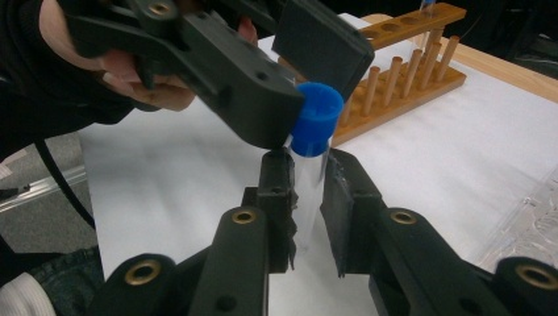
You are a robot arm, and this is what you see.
From where the picture was taken, the point at (32, 174) is about 120.4 cm away.
From where the picture was taken, the point at (492, 184) is about 26.4 cm away.
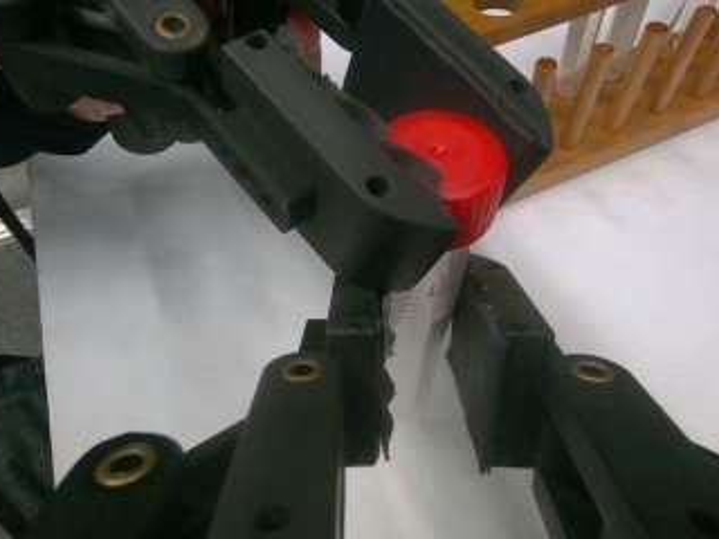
From where the picture was taken, the point at (326, 362) is about 7.2 cm away.
From where the picture was taken, the point at (297, 245) is about 26.0 cm away.
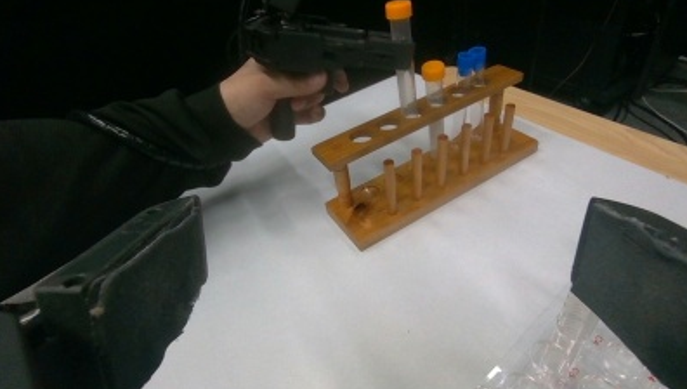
From where the picture was taken, the point at (92, 214) is about 30.8 cm away.
From where the picture was taken, the point at (455, 344) is about 27.1 cm away.
